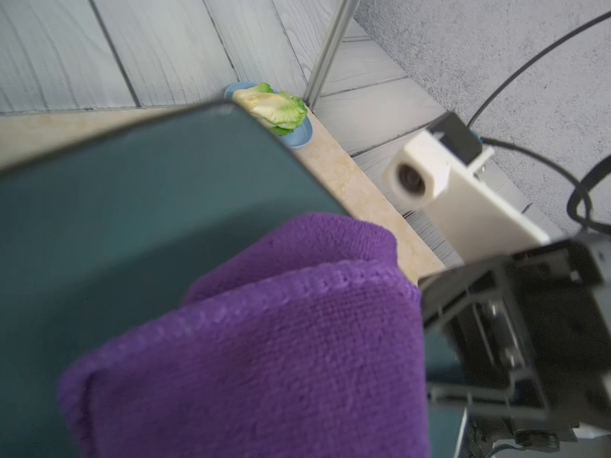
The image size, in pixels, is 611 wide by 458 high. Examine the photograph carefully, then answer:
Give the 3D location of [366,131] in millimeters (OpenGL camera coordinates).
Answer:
(169, 246, -689)

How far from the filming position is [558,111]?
0.432 metres

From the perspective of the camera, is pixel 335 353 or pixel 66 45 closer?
pixel 335 353

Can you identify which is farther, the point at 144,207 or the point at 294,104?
the point at 294,104

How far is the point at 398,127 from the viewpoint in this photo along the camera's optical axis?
0.636 meters

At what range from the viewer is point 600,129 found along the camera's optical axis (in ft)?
1.321

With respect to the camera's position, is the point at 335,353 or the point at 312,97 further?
the point at 312,97

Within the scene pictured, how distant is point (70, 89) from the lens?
41.5 cm

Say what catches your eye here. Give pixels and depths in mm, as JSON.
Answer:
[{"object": "plate", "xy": [301, 136], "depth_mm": 596}, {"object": "cloth", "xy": [273, 337], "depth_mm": 52}]

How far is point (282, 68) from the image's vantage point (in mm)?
653

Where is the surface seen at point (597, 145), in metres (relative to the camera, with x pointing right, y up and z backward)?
(0.521, 0.141, -0.412)

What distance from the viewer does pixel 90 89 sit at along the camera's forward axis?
1.415 feet

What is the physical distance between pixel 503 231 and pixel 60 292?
0.173 metres

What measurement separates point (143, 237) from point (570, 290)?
6.12 inches

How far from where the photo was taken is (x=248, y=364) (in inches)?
2.01

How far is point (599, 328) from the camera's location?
0.084 m

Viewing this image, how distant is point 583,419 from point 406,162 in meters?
0.123

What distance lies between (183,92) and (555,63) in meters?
0.675
